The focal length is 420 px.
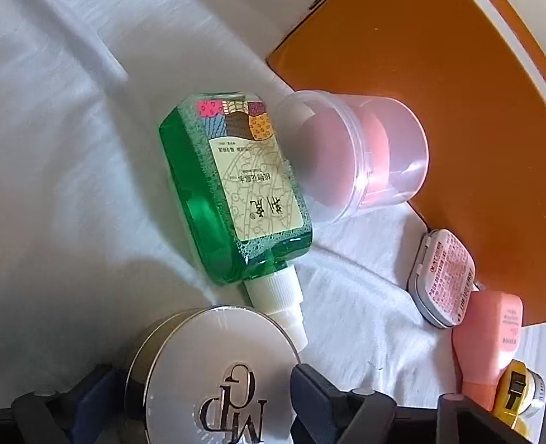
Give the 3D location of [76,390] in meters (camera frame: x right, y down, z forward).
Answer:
(-0.053, 0.045, 0.097)

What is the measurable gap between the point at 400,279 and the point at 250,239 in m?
0.12

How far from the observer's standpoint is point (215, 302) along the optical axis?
16.8cm

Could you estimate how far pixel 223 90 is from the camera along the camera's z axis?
0.679ft

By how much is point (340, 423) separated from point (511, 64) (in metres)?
0.18

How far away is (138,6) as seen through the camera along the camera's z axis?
19.4cm

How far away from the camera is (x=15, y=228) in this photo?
0.13 m

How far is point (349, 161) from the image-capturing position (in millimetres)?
168

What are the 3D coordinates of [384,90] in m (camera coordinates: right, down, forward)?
(0.062, -0.072, 0.216)

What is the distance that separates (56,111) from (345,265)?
0.514ft

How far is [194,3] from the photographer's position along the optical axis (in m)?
0.22

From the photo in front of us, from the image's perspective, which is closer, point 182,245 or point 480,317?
point 182,245

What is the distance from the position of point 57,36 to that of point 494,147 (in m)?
0.23

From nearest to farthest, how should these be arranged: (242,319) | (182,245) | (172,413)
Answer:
(172,413) < (242,319) < (182,245)

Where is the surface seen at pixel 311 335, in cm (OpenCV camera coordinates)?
(1.9, 5.3, 19.2)

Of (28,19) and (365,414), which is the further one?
(28,19)

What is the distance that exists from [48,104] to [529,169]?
0.25 m

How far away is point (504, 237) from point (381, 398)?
20.4 centimetres

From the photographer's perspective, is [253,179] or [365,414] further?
[253,179]

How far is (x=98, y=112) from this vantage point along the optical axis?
161mm

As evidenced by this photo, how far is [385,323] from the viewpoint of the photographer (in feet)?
0.74

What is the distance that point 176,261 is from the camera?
16.2cm

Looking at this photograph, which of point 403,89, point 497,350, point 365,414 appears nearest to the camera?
point 365,414
